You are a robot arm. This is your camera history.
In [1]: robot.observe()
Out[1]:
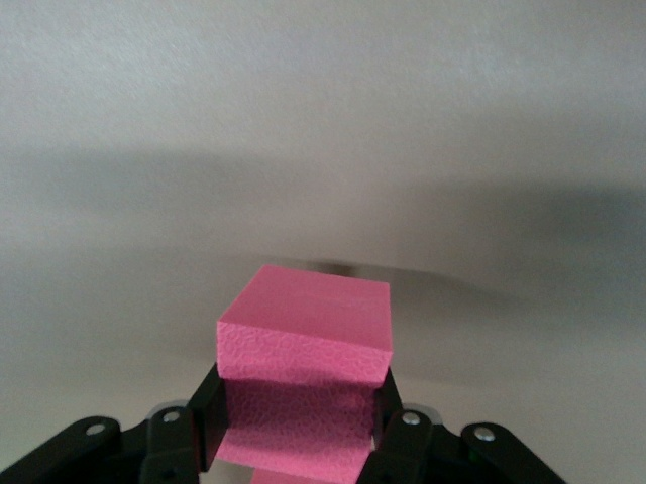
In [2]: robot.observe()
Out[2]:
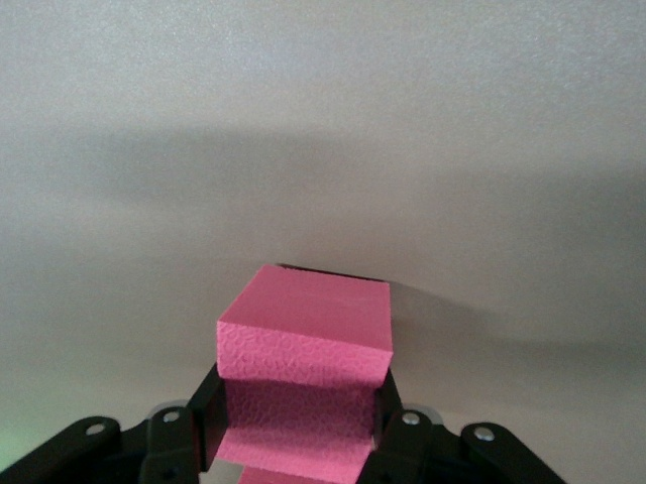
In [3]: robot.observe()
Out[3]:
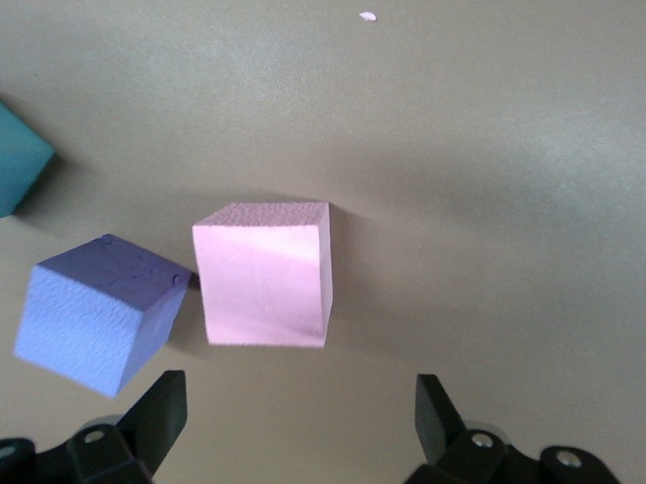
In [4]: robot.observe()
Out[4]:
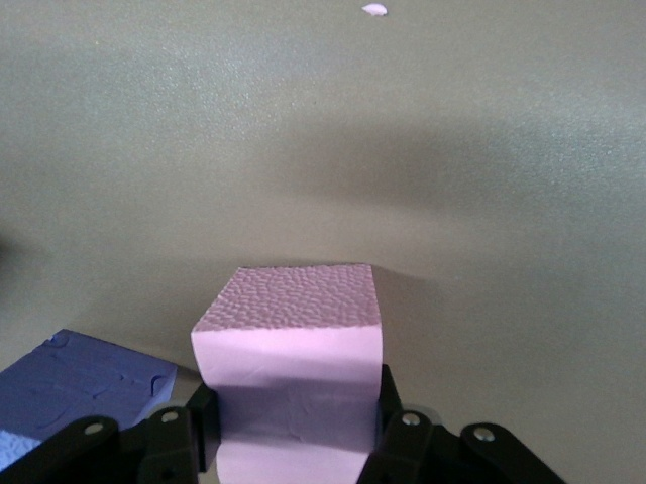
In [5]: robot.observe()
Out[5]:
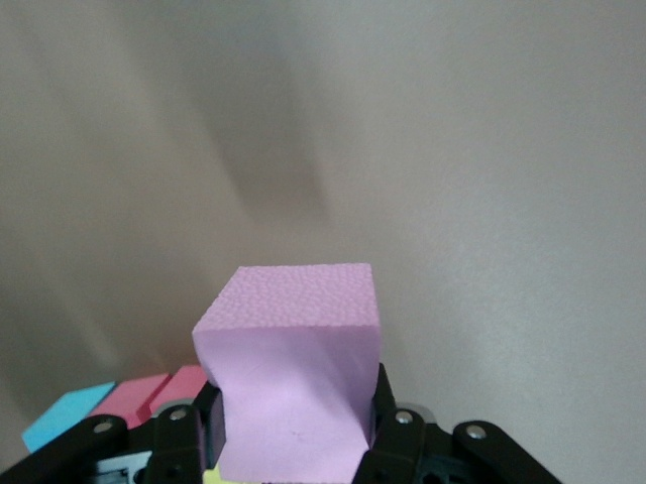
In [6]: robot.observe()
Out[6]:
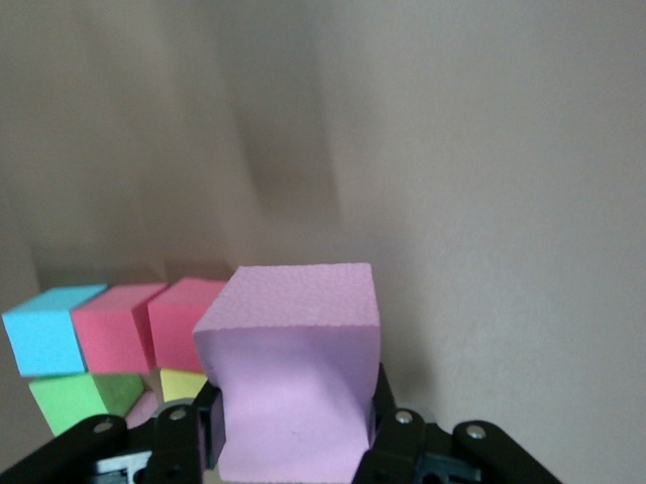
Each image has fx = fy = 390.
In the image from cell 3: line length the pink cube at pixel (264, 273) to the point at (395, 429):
169 mm
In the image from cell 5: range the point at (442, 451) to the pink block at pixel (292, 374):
49 mm
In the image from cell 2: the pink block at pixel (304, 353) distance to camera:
130 mm
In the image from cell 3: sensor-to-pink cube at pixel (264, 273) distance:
188 mm
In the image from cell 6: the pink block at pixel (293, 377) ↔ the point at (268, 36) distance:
263 mm
